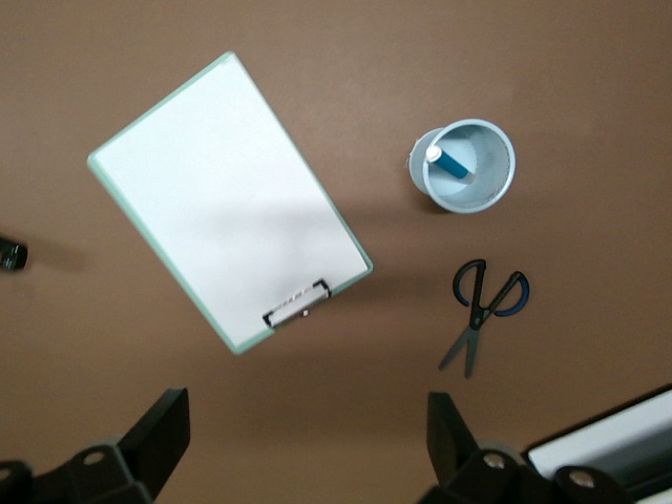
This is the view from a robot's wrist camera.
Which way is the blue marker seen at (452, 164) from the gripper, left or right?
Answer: right
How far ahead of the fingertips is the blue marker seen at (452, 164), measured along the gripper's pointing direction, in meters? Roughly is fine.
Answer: Approximately 0.26 meters.
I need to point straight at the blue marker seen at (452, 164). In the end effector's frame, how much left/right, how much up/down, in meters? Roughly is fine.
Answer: 0.13 meters right, then 0.12 meters up.
